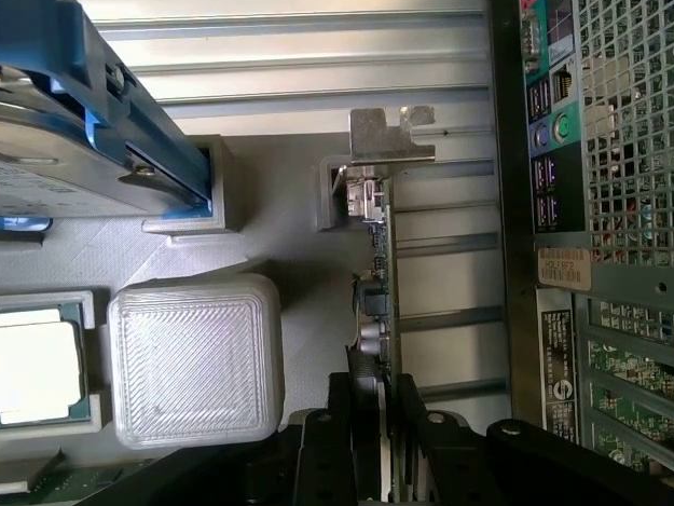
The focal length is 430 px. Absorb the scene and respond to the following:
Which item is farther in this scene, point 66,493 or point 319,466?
point 66,493

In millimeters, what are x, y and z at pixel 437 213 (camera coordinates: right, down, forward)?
(53, -21, 224)

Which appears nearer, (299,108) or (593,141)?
(593,141)

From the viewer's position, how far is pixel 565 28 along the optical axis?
0.576 feet

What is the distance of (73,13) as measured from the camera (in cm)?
6.4

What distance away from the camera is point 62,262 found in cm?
20.1

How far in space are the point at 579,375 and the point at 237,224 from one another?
185 mm

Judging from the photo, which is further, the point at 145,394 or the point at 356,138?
the point at 356,138

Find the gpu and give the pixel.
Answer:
(380,269)

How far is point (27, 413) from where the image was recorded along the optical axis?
187 millimetres

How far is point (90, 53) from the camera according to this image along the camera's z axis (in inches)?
2.70

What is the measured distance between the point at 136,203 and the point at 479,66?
18.4cm

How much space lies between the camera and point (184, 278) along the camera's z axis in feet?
0.255

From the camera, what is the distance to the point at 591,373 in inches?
8.25

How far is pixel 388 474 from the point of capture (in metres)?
0.140

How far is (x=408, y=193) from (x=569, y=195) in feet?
0.249

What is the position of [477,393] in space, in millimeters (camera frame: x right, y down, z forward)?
(75, 75, 225)

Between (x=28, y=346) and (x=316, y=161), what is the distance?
15.6 centimetres
